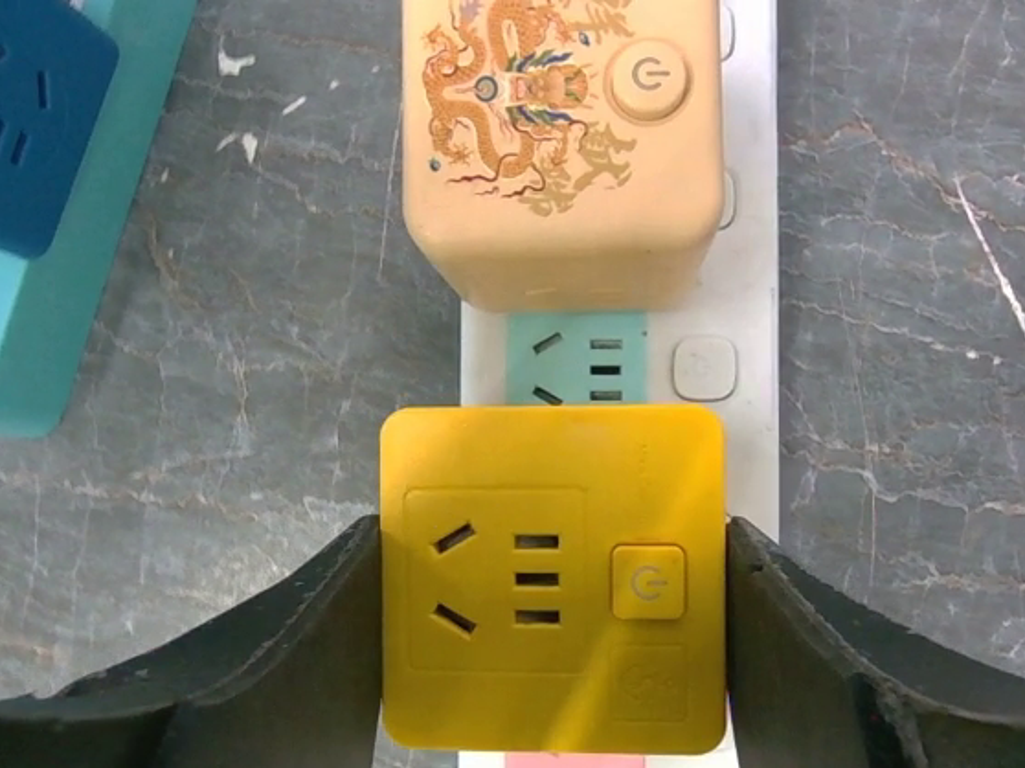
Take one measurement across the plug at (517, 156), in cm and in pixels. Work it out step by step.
Real size ≈ 5.4 cm
Endpoints: (405, 156), (720, 156)
Size in pixels = 720 - 405 = 315 px
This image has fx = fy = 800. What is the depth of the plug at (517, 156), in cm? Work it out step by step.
Distance = focal length × real size / size in pixels = 800 × 5.4 / 315 = 13.7 cm
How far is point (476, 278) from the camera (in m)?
0.156
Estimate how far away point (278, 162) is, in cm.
22.8
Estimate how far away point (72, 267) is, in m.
0.214
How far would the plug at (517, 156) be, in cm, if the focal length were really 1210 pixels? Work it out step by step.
Distance = focal length × real size / size in pixels = 1210 × 5.4 / 315 = 20.7 cm
